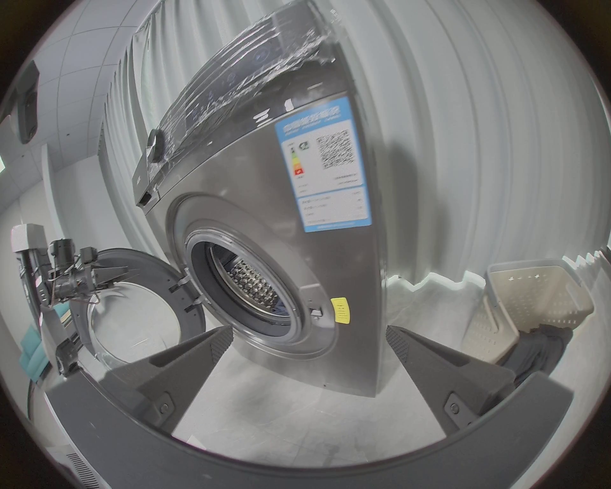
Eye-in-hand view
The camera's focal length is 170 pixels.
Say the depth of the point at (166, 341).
36.6cm
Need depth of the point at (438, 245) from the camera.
68.7cm
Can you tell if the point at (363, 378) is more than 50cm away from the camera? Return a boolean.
false
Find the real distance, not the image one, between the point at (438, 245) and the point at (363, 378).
71.0cm
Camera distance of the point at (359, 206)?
14.0cm
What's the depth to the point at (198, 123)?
14.2cm
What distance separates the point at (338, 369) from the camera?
32.7cm
